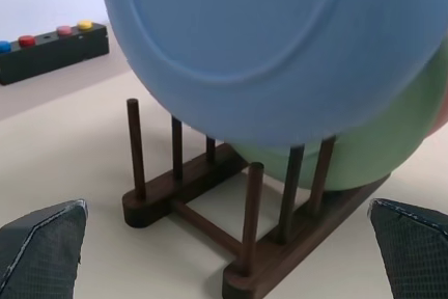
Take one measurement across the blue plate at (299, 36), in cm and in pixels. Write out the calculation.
True span ≈ 16.3 cm
Edge pixels: (116, 36), (443, 36)
Apparent span = 443 - 116 = 327 px
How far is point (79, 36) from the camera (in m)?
0.571
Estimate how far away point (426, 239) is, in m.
0.078
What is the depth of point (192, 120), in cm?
22.6
